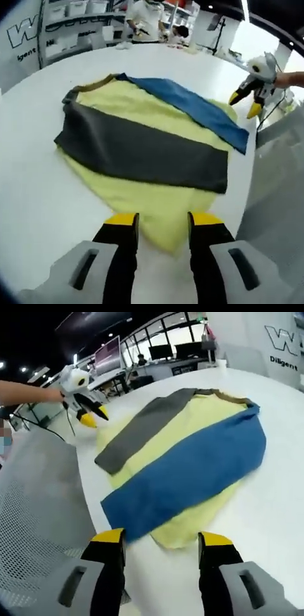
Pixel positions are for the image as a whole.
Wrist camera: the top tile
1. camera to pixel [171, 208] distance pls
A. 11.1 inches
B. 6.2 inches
B.
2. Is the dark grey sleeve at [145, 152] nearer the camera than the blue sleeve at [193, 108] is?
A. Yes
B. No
A.
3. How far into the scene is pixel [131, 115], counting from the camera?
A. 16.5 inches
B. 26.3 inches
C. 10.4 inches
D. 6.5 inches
C.
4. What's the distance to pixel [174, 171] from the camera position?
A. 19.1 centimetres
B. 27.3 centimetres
A.
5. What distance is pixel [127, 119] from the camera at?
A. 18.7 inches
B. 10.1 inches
B.
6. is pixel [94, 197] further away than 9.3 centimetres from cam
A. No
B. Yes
B.
